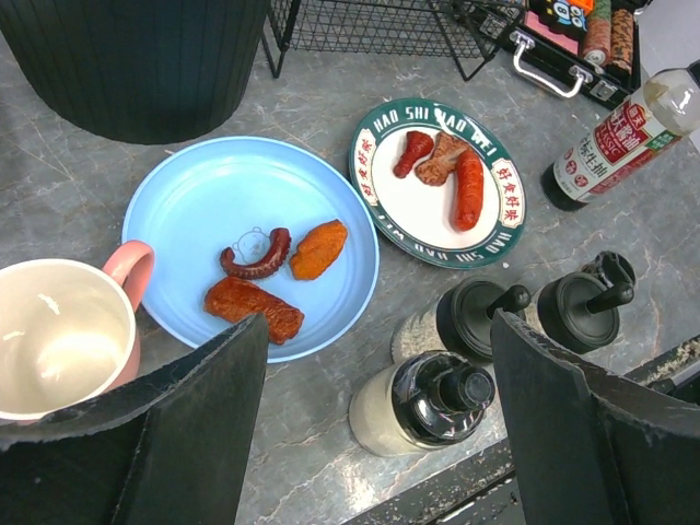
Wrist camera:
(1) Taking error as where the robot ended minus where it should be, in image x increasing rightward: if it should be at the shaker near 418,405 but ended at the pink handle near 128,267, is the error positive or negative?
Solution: negative
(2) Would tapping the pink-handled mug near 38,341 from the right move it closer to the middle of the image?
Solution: no
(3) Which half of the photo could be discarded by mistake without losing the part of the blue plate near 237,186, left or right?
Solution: right
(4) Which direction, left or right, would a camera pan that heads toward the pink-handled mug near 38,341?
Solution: left
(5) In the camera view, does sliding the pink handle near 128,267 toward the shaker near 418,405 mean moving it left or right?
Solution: right
